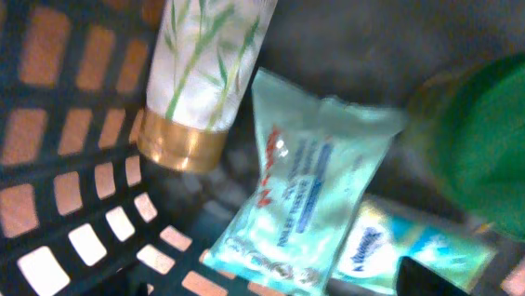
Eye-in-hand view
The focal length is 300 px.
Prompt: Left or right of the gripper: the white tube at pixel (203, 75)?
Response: left

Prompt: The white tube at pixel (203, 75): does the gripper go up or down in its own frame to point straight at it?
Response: up

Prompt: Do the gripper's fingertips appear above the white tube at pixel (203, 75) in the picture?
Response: no

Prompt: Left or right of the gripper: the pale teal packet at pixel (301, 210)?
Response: right

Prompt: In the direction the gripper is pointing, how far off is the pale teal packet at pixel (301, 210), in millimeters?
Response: 65 mm

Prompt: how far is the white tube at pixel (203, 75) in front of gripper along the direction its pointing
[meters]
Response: 0.078 m

